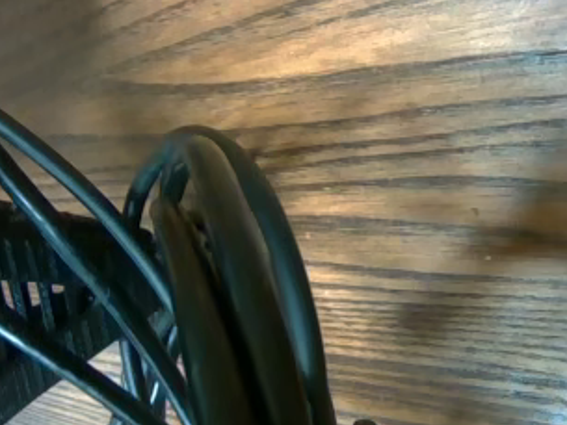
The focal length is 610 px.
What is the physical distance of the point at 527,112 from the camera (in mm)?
102

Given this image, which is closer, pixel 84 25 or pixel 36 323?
pixel 36 323

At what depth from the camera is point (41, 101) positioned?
0.591 ft

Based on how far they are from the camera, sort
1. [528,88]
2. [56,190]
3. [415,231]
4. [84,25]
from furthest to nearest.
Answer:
[56,190] > [84,25] > [415,231] > [528,88]

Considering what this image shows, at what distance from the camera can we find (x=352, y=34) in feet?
0.383

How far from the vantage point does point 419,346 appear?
129mm

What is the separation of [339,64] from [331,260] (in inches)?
1.71

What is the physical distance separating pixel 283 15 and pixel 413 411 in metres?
0.092

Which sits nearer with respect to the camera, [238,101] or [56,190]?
[238,101]

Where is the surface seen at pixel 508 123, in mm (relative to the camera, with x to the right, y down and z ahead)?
(40, -16, 104)

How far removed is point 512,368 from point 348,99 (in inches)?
2.51

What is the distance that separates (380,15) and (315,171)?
0.117ft

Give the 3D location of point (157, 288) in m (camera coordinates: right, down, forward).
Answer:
(-0.025, 0.016, 0.126)

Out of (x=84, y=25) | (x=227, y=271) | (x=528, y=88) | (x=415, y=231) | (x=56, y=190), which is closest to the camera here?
(x=227, y=271)

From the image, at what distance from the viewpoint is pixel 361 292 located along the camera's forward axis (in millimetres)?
134

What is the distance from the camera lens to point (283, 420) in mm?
65

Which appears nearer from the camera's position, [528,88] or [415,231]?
[528,88]

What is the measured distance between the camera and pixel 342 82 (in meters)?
0.121

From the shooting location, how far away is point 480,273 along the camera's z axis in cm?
11.6

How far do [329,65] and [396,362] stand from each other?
67mm

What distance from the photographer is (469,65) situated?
10.5cm

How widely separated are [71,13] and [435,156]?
10.4 cm

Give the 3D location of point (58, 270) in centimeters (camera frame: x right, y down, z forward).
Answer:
(-4.5, 1.2, 12.6)
